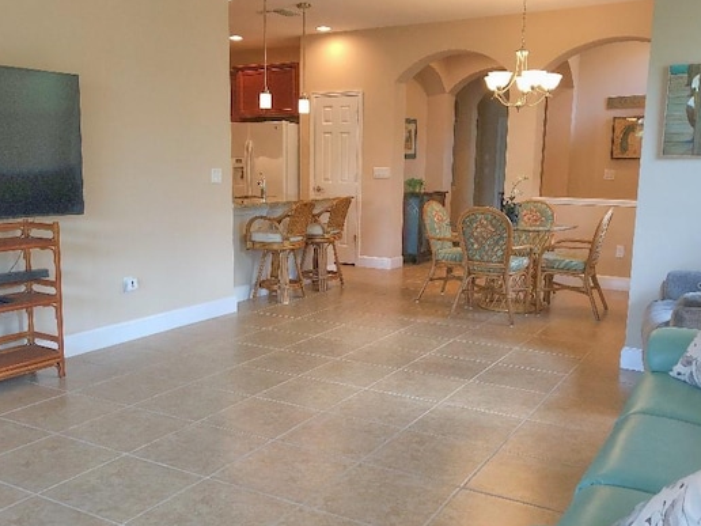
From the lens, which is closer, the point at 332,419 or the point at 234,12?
the point at 332,419

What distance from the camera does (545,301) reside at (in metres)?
6.44

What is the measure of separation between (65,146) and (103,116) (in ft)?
1.83

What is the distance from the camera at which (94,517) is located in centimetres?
241

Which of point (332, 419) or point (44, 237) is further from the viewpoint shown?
point (44, 237)

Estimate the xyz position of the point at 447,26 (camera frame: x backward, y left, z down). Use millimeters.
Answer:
(-7773, -1086, -2644)

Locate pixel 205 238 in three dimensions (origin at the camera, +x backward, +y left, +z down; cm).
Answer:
(-558, 118, -20)

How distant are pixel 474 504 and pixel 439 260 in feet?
12.6

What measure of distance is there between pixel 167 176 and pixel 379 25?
4.01 meters

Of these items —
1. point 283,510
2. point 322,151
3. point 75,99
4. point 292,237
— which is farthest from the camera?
point 322,151

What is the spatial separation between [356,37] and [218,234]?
388 centimetres

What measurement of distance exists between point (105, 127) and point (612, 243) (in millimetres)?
5179

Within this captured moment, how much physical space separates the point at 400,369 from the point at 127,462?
6.33ft

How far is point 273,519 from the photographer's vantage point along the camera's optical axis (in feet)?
7.90

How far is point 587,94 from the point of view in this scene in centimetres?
955

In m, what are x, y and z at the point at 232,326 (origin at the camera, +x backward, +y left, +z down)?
(-5.38, 0.93, 0.51)

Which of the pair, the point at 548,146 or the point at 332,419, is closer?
the point at 332,419

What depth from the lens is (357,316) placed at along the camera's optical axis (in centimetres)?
584

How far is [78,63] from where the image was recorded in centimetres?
439

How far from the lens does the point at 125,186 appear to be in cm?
479

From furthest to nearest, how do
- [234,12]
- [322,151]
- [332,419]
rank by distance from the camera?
[322,151], [234,12], [332,419]

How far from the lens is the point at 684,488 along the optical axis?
1162mm

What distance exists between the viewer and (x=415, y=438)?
3177 millimetres
